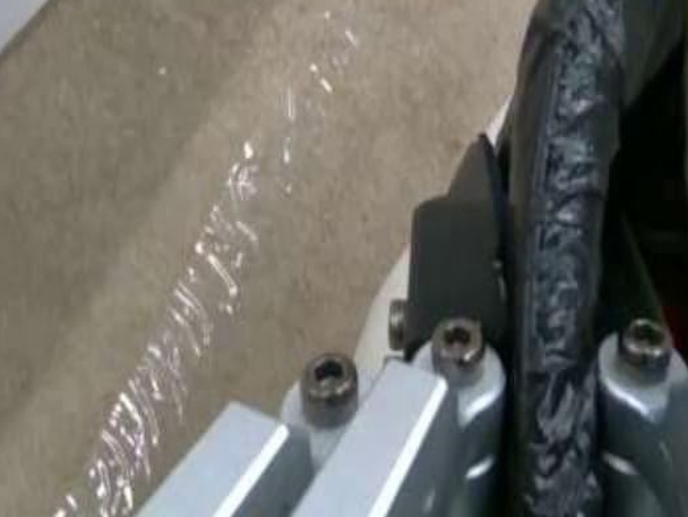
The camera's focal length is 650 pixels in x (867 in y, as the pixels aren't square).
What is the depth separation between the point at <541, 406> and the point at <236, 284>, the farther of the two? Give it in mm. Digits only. 441
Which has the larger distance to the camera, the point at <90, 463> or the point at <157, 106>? point at <157, 106>
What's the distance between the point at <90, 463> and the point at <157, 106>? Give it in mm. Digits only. 221
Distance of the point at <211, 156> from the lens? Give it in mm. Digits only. 565
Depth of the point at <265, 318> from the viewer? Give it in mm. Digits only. 529
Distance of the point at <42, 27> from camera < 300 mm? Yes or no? no
